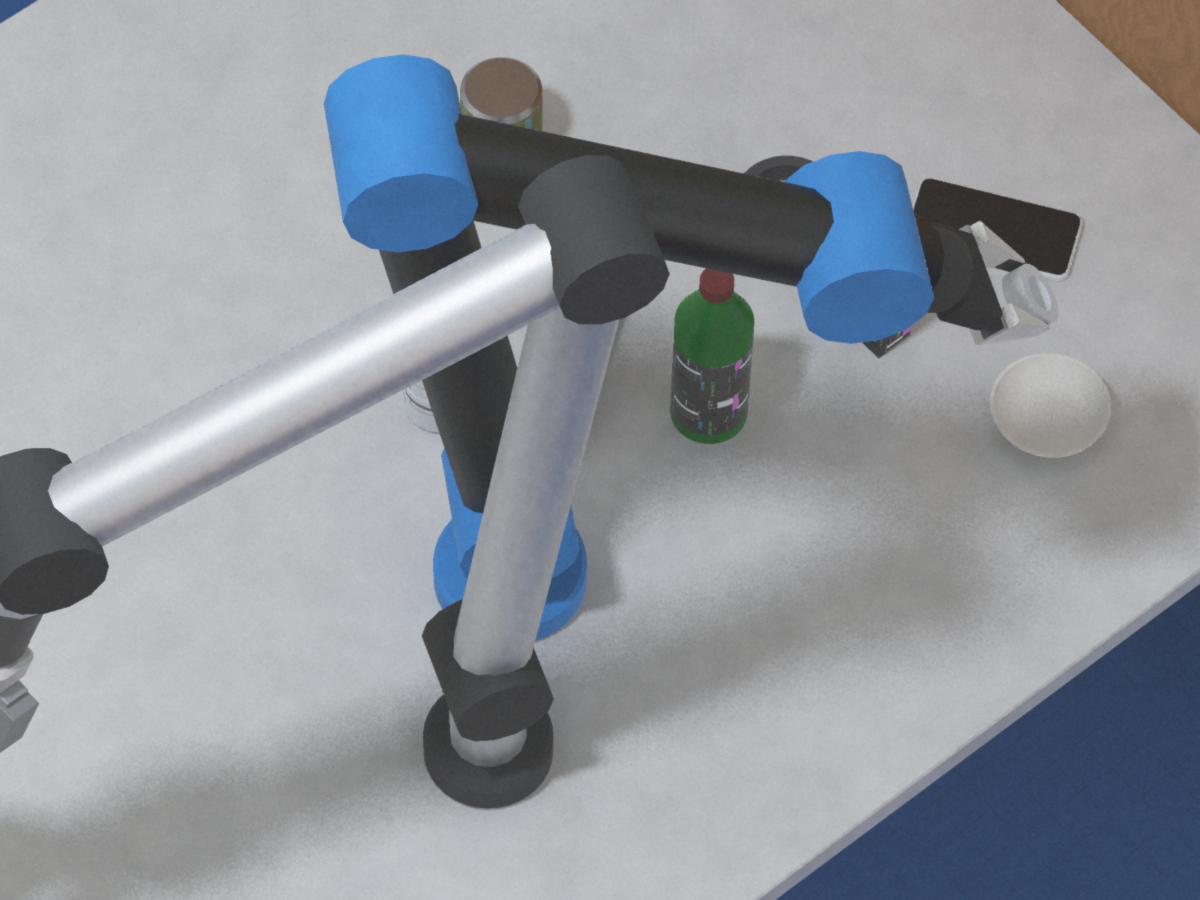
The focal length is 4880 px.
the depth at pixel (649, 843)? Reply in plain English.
Pixel (649, 843) is at a depth of 13.5 feet.
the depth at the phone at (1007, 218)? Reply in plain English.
The phone at (1007, 218) is at a depth of 14.5 feet.
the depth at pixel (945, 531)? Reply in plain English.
Pixel (945, 531) is at a depth of 14.0 feet.
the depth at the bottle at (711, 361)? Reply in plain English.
The bottle at (711, 361) is at a depth of 13.8 feet.
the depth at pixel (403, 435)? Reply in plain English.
Pixel (403, 435) is at a depth of 14.1 feet.
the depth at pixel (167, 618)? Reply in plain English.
Pixel (167, 618) is at a depth of 13.8 feet.
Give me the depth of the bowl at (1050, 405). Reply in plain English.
Measured from the camera, the bowl at (1050, 405) is 14.2 feet away.
